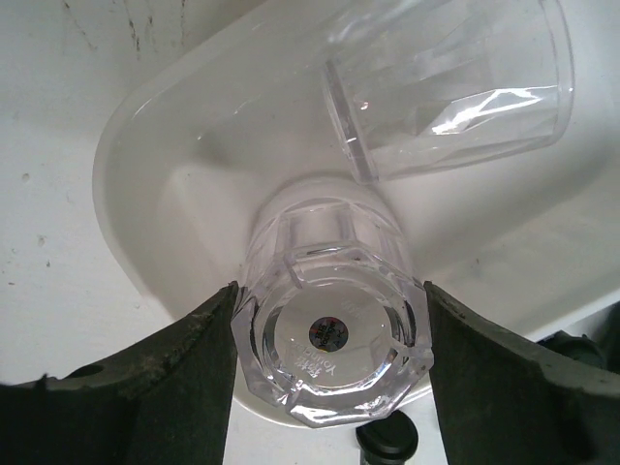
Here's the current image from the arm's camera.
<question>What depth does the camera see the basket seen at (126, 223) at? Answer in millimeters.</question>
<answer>154</answer>
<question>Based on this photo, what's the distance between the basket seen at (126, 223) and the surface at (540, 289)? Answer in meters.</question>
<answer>0.187</answer>
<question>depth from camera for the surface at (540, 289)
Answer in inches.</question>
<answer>7.0</answer>
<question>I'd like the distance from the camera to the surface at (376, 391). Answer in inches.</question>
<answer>4.9</answer>
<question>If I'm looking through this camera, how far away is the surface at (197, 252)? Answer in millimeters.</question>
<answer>212</answer>
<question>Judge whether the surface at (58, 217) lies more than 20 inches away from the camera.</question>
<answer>No</answer>
